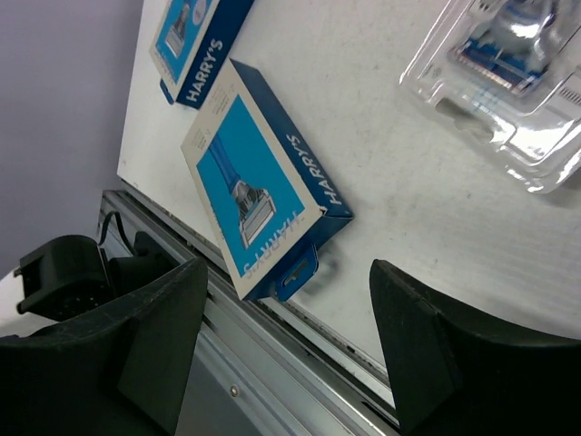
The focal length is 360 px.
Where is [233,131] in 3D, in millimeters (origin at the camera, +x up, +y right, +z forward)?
(75, -48, 314)

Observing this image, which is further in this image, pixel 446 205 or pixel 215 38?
pixel 215 38

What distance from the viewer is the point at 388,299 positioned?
0.398 feet

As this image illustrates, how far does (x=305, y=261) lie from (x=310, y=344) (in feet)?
0.249

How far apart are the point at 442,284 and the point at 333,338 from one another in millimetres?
96

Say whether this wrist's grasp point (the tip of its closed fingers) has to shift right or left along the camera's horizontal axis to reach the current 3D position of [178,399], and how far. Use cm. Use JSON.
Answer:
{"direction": "left", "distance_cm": 3.2}

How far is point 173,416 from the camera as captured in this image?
0.110 meters

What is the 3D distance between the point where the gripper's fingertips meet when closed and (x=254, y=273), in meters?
0.138

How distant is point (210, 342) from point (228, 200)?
0.169 metres

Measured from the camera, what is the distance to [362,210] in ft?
0.825

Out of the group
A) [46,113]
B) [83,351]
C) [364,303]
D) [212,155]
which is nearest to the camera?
[83,351]

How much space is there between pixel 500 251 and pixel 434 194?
0.158ft

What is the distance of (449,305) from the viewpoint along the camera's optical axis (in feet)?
0.301

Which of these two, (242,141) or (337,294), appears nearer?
(337,294)

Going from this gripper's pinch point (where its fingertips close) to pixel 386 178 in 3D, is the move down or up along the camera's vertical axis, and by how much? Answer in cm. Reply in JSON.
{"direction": "up", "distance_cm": 4.4}

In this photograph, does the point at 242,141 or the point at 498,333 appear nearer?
the point at 498,333

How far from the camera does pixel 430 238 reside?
0.215 metres

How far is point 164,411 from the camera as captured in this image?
0.102 meters

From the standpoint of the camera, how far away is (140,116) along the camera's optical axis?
559 millimetres

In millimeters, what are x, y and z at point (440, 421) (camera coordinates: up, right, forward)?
(-46, 34, 80)

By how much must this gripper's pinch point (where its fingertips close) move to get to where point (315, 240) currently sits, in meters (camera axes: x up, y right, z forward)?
(0.002, 0.023, 0.113)

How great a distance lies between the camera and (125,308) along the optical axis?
0.090 m

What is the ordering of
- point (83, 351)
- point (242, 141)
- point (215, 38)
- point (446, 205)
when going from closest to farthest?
point (83, 351), point (446, 205), point (242, 141), point (215, 38)

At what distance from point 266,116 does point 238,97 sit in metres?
0.043

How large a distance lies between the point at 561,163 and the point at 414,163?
0.273 feet

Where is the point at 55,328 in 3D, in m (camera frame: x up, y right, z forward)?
(-0.024, -0.050, 0.076)

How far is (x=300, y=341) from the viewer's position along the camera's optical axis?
0.973 feet
